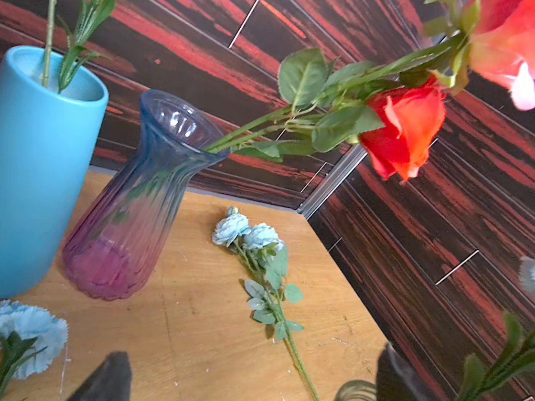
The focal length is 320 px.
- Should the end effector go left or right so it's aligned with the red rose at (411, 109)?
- Horizontally, the red rose at (411, 109) is offset from the gripper to the right.
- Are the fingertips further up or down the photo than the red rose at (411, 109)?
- The fingertips are further down in the photo.
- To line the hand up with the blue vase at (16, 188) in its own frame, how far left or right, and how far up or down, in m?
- The sideways and vertical offset from the gripper's axis to the blue vase at (16, 188) is 0.179 m to the left and 0.028 m down.
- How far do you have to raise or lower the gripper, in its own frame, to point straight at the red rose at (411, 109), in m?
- In the gripper frame, the vertical correction needed to align with the red rose at (411, 109) is 0.033 m up.
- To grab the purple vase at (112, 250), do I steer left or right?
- Horizontally, the purple vase at (112, 250) is offset from the gripper to the left.
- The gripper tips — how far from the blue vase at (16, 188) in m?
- The distance separating the blue vase at (16, 188) from the fingertips is 0.241 m.
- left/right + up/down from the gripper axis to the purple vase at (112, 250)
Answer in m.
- In the end effector's frame, pointing the fingers straight at the purple vase at (112, 250) calls for a shift of 0.141 m to the left and 0.124 m down.
